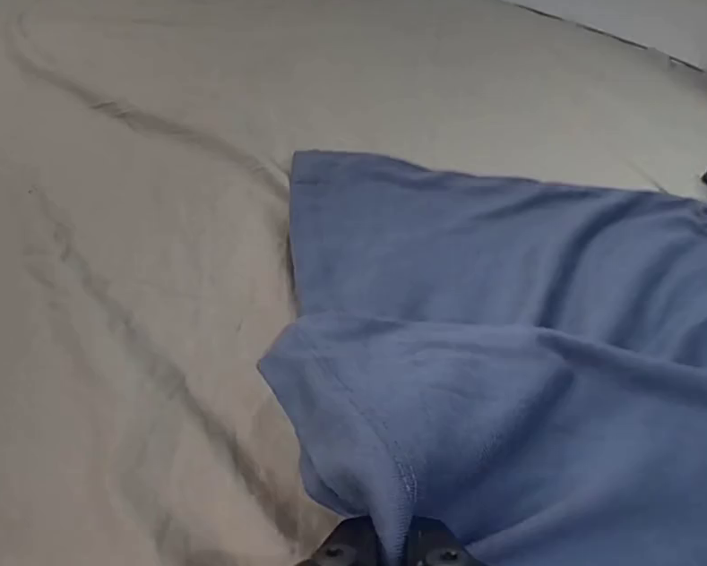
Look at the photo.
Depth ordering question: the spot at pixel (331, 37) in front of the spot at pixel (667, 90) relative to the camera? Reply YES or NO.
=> YES
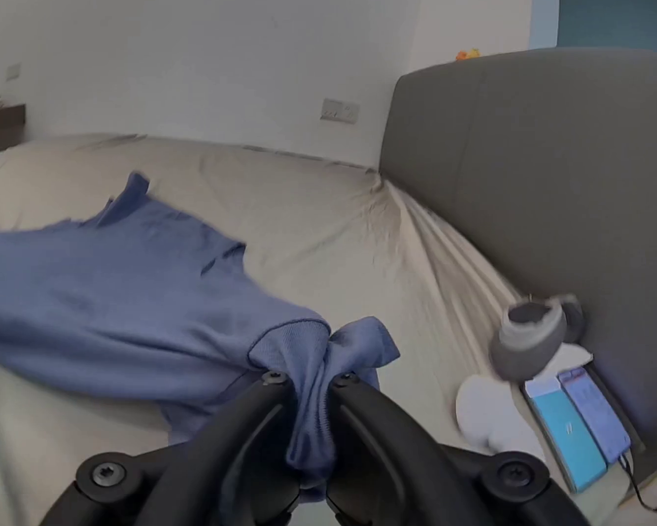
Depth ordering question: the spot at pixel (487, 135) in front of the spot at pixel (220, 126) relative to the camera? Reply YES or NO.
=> YES
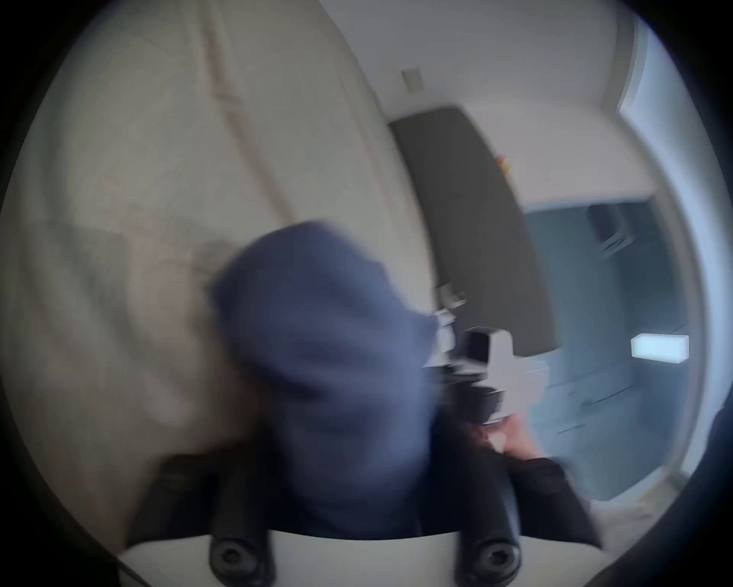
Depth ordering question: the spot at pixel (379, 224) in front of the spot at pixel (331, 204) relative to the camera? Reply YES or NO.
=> NO
